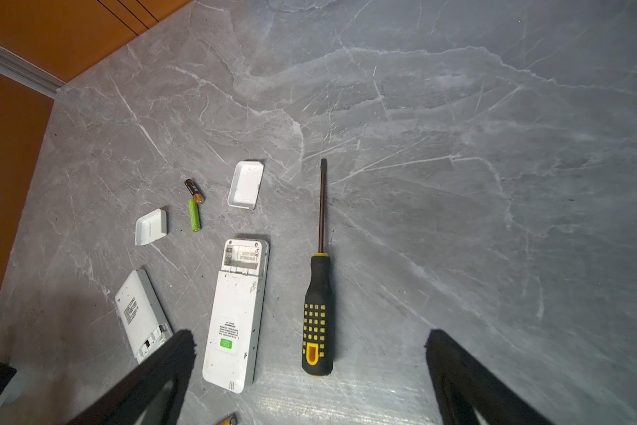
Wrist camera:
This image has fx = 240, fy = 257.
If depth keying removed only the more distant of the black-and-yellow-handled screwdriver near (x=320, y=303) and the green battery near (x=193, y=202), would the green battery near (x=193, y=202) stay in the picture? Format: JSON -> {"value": "no"}
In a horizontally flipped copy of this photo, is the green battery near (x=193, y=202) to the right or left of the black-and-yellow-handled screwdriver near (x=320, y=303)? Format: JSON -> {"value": "right"}
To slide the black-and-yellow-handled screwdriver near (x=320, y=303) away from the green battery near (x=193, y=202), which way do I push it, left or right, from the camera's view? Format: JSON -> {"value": "right"}
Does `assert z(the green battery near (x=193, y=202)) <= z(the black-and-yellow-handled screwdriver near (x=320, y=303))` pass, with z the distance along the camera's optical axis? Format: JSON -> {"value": "no"}
